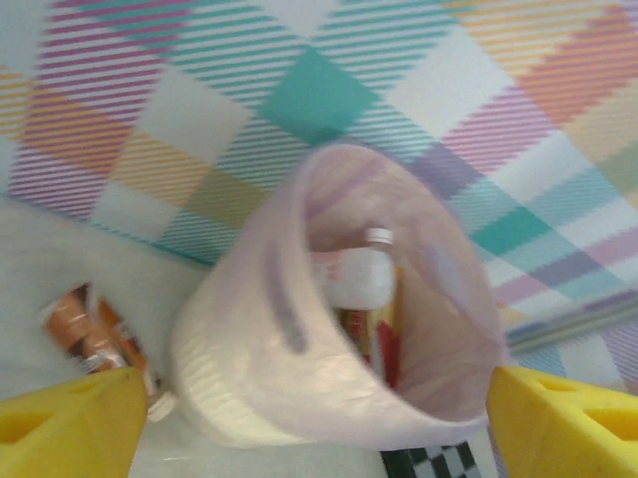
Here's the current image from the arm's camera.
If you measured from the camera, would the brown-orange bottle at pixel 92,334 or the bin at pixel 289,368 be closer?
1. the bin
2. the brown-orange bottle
1
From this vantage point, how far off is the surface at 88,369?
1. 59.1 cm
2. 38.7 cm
2
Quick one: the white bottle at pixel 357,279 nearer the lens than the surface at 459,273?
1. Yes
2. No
1
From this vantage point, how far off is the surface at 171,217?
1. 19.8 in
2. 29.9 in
1
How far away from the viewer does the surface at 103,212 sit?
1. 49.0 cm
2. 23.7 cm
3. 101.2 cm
1
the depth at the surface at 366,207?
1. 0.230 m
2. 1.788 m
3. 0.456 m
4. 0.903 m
3
